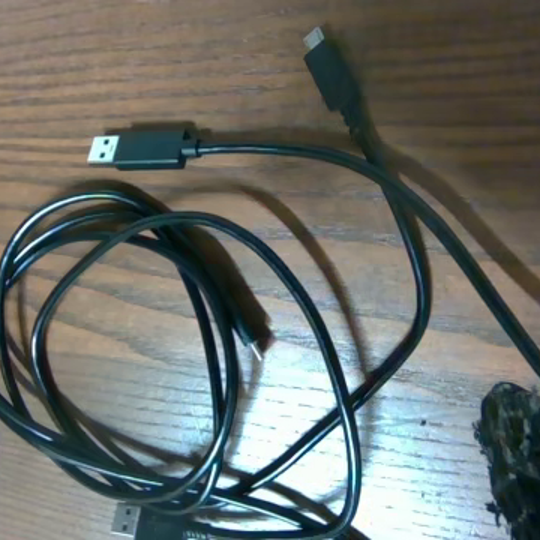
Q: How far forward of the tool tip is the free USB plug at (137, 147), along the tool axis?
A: 110mm
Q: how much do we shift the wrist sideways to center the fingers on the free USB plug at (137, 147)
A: 33mm left
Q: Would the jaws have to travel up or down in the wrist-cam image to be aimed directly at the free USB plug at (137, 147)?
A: Up
